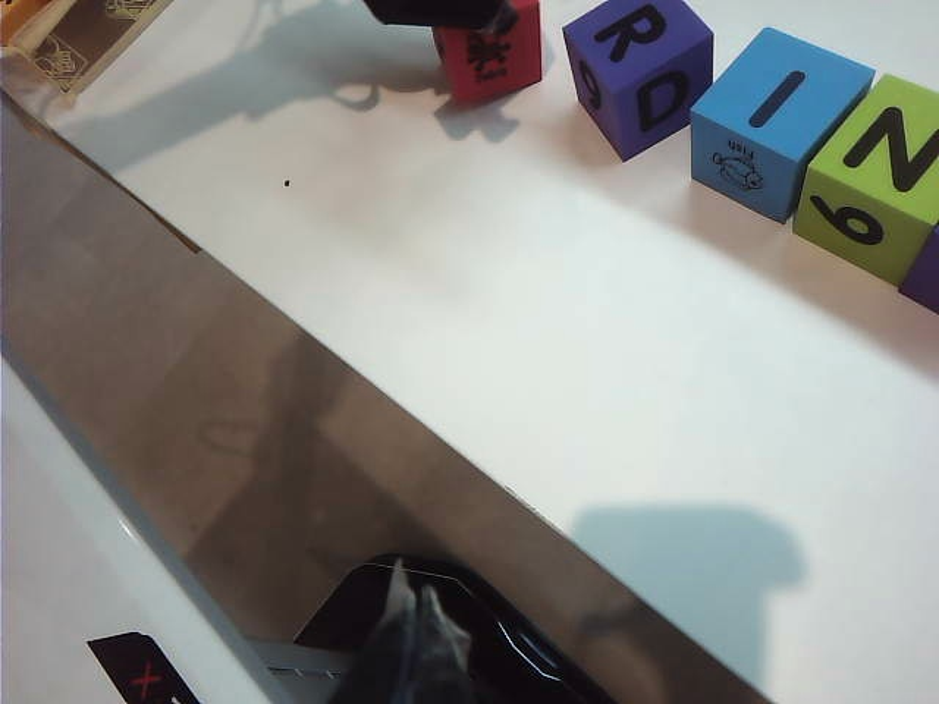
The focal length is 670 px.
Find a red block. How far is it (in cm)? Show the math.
Position in the image: (484, 65)
Opposite edges: (445, 68), (541, 36)
Apparent span = sqrt((541 - 445)**2 + (68 - 36)**2) = 101 px
Real span ~ 5.3 cm
Distance from the camera = focal length * real span / apparent span = 670 * 5.3 / 101 = 35.2 cm
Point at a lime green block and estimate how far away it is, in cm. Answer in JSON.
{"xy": [869, 204], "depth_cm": 25.0}
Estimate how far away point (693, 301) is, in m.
0.305
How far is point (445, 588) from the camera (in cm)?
102.8
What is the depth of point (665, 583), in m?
0.267
